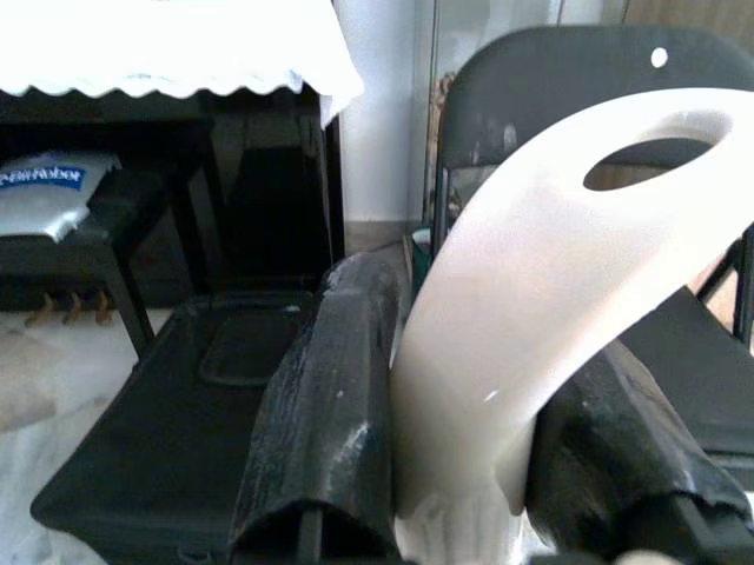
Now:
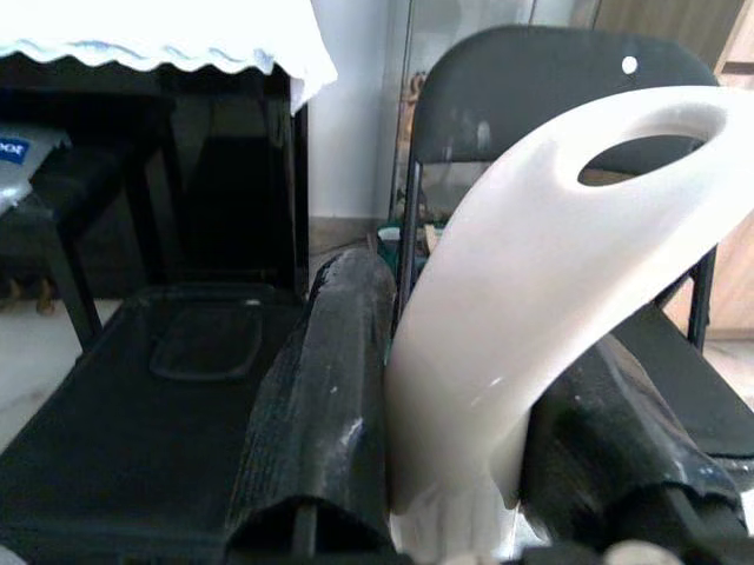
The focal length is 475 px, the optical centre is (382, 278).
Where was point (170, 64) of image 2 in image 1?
[206, 89]
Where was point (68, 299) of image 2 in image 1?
[124, 311]
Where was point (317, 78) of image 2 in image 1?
[345, 93]
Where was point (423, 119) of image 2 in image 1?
[448, 125]
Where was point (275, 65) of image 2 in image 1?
[304, 84]
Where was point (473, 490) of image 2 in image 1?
moved
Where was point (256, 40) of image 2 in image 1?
[285, 60]
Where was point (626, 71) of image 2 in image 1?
[655, 64]
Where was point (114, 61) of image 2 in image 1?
[156, 91]
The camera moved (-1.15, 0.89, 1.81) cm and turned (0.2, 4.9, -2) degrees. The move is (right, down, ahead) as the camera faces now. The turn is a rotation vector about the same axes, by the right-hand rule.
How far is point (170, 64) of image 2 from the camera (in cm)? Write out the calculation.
Same point in image 1: (206, 89)
Lens distortion: small
With the camera's turn undone = (206, 89) rotated by (-0.2, -4.9, 2) degrees = (166, 77)
Parallax in y = 77 - 64 = 13 px
Pixels from centre = 77 - 278 = -201 px
Depth = (focal length × move down - pixels from centre × move ahead) / parallax = (475 × 0.89 - (-201) × 1.81) / 13 = (422.75 - (-363.81)) / 13 = 786.56 / 13 = 60.5 cm
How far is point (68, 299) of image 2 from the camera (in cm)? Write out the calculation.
Same point in image 1: (124, 311)
Lens distortion: small
With the camera's turn undone = (124, 311) rotated by (-0.2, -4.9, 2) degrees = (68, 304)
Parallax in y = 304 - 299 = 5 px, too small to triangulate
Depth by eye ≈ 78.8 cm
